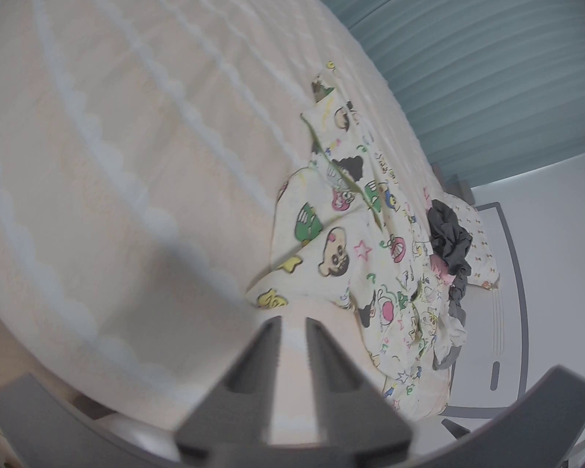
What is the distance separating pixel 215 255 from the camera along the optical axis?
0.129 meters

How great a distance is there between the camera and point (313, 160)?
21.6cm

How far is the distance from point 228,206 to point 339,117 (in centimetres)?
19.4

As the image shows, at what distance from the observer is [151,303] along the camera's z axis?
9.7 cm

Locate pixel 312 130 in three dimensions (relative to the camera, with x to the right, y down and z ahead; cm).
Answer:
(2.5, -13.1, 22.0)

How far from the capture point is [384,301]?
0.274 m

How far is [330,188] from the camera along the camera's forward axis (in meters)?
0.234

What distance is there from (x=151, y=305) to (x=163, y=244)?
0.039 m

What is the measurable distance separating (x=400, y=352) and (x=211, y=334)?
0.972 feet

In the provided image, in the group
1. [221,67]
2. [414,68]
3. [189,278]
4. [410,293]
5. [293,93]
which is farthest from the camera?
[414,68]

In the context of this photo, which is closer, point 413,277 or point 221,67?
point 221,67

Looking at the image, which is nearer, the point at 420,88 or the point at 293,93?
the point at 293,93

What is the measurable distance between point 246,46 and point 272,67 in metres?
0.047

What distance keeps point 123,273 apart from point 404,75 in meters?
1.660

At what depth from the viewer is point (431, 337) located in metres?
0.355

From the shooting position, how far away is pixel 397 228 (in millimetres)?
313

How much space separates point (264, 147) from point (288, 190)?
0.050 m

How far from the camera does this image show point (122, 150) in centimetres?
9.2

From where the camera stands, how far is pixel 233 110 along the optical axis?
0.157m

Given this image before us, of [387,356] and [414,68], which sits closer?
[387,356]

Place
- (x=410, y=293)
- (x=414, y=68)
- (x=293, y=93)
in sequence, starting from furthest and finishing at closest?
(x=414, y=68), (x=410, y=293), (x=293, y=93)

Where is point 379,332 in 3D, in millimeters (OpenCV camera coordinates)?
(129, 148, 254)

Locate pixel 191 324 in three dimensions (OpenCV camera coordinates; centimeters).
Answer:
(-6.6, 6.0, 11.0)
